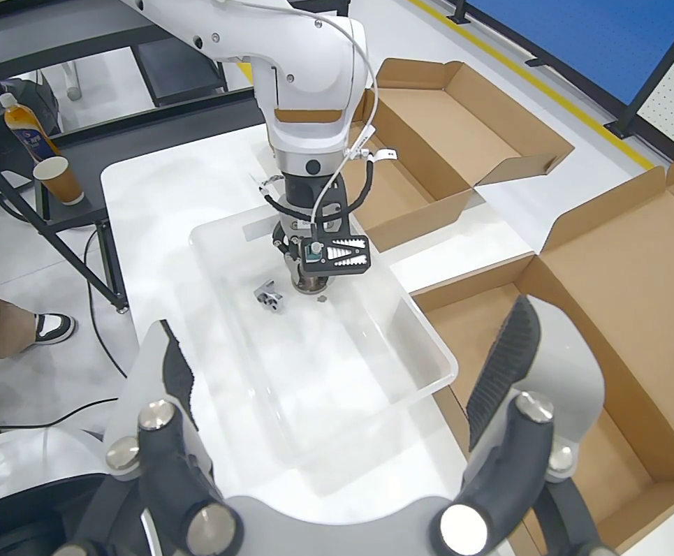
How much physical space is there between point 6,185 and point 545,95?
236.4 cm

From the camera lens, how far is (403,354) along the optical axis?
422 millimetres

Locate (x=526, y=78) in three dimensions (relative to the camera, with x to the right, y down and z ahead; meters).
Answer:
(1.130, -1.191, 1.938)

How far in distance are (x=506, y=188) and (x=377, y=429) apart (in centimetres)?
136.0

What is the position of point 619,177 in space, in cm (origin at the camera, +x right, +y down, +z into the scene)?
(134.4, -47.3, 151.1)

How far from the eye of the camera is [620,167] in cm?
155.4

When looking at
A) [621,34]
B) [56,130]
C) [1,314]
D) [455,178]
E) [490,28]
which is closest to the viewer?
[455,178]

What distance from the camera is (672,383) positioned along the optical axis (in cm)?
34.5

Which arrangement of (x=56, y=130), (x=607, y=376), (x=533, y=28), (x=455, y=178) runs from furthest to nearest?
(x=533, y=28) > (x=56, y=130) > (x=455, y=178) > (x=607, y=376)

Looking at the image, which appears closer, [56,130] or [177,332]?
[177,332]

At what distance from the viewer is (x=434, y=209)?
49.9 cm

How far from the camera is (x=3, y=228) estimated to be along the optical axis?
1.20 m

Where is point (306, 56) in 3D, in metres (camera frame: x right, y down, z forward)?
(-0.028, -0.183, 0.280)

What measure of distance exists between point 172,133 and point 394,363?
1.01m

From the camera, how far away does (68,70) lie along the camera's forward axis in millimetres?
1632

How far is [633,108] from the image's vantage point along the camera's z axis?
1.59 meters

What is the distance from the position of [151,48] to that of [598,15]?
93.91 inches

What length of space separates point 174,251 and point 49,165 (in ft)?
1.81

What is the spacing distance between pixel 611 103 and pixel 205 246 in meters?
2.24

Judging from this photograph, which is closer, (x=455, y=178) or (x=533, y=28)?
(x=455, y=178)

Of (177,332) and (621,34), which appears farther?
(621,34)

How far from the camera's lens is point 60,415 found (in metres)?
0.90

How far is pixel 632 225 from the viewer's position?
434 mm
